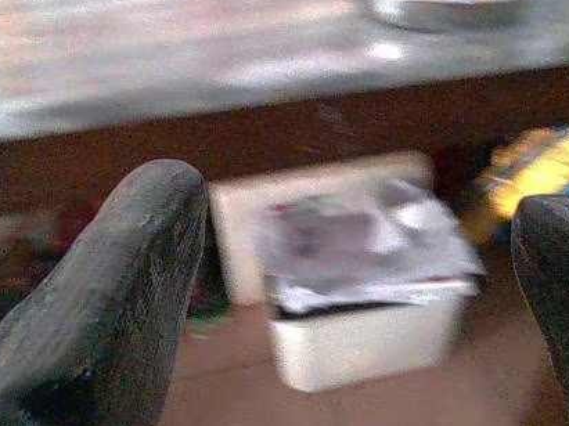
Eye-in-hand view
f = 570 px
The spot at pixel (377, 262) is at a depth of 84.5cm.
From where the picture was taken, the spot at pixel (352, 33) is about 37.2cm away.
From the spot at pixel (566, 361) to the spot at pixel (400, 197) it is 84.9cm.
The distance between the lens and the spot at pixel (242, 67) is 34.2cm.
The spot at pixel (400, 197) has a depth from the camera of 91.6cm.
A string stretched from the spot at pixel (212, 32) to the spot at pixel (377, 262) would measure 53.6cm.
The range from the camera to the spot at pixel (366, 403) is 96.6cm.
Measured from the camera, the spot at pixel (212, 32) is 38.5cm away.
